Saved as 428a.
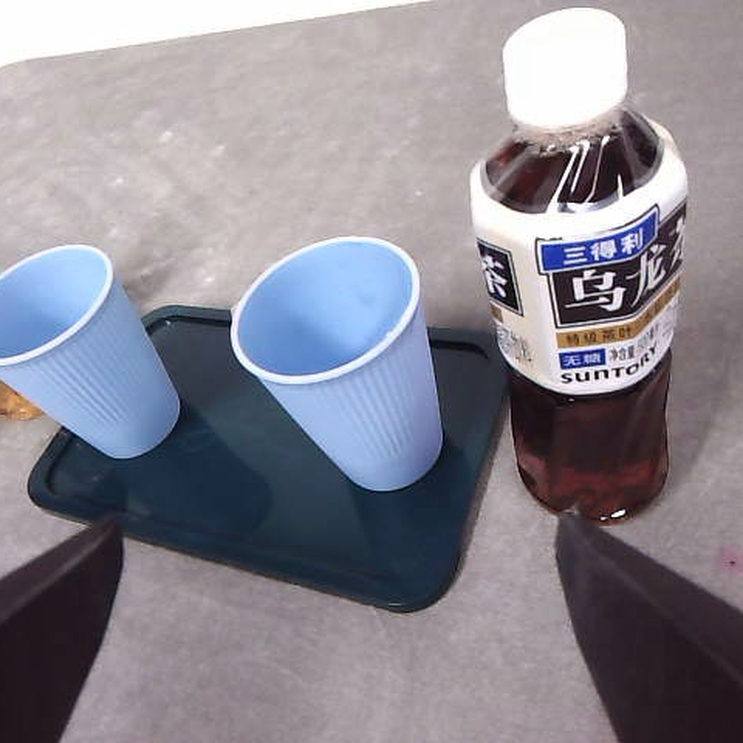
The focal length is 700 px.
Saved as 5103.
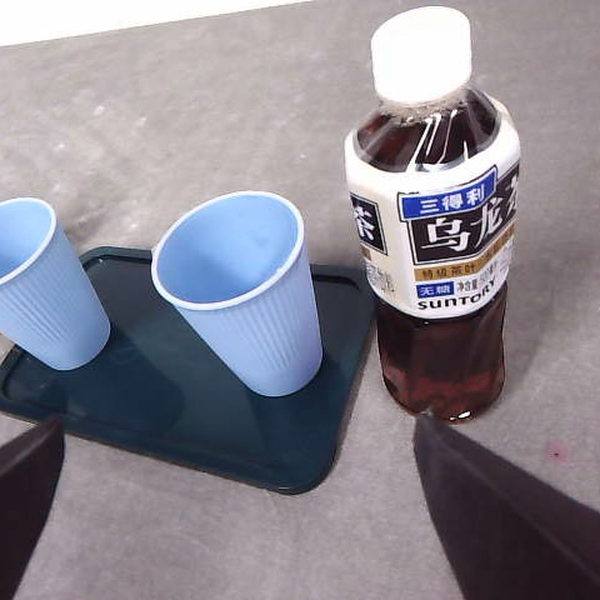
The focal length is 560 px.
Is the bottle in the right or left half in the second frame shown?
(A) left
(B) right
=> B
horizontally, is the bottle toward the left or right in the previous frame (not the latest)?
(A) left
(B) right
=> B
